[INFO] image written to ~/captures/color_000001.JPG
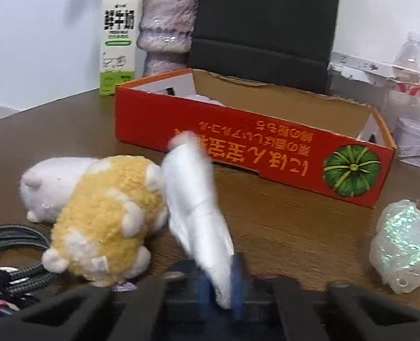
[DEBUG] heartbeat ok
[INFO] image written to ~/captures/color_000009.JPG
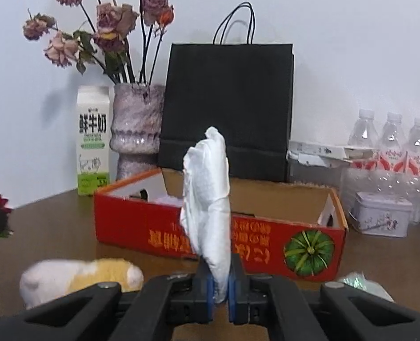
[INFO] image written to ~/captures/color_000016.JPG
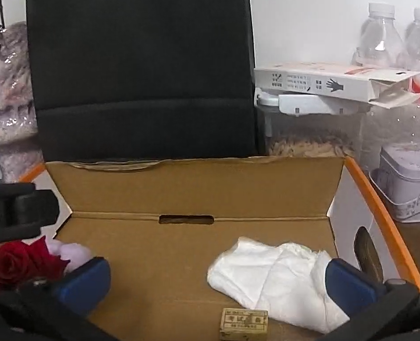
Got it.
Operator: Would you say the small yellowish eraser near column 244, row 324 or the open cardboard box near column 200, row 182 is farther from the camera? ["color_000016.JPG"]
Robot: the open cardboard box
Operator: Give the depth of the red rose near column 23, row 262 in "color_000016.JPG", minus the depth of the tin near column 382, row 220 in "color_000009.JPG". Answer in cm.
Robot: -34.6 cm
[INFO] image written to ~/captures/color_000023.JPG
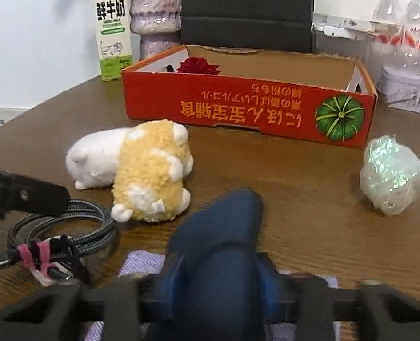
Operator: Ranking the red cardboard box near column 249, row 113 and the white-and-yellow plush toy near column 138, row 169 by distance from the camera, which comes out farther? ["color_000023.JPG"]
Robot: the red cardboard box
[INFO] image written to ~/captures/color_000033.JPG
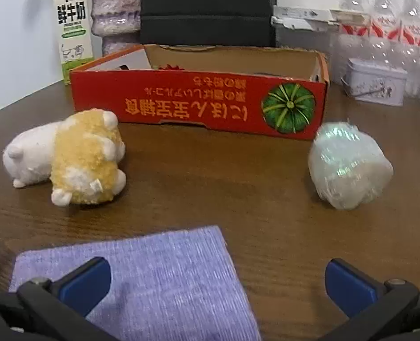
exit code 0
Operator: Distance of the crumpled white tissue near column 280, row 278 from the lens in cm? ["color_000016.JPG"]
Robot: about 23.7 cm
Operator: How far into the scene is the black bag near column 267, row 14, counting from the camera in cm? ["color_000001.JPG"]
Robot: about 50.9 cm
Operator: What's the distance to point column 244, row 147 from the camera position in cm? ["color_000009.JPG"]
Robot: about 60.4 cm
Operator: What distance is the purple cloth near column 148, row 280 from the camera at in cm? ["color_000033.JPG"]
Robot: about 18.1 cm
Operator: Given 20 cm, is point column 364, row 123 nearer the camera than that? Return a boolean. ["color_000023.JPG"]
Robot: false
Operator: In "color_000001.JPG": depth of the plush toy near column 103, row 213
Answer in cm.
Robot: about 17.6 cm
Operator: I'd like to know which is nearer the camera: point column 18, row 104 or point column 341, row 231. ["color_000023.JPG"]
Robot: point column 341, row 231
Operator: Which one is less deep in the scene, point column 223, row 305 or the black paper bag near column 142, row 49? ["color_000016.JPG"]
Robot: point column 223, row 305
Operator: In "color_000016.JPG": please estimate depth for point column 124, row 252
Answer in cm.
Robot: about 29.7 cm
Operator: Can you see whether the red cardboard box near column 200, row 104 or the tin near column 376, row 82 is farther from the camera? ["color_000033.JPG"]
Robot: the tin
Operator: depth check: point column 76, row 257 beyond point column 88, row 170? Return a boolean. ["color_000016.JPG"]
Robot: false
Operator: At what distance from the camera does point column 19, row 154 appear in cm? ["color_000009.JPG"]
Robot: about 93.3 cm
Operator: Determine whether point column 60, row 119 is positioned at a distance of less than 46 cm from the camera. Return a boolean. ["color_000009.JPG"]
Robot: false
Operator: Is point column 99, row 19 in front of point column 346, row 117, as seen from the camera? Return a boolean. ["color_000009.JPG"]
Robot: true
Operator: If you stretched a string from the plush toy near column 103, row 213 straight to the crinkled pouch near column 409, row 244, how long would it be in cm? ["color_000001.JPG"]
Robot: about 19.6 cm
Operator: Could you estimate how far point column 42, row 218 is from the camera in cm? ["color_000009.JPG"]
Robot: about 50.4 cm
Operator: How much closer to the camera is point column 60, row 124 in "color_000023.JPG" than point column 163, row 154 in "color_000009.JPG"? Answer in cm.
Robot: 19.8 cm
